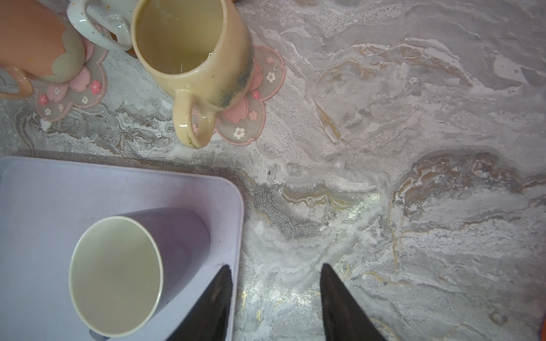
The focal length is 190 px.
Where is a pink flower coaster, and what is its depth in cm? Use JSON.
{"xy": [241, 121], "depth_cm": 23.7}
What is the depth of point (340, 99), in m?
0.223
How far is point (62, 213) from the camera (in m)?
0.265
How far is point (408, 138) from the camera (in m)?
0.210
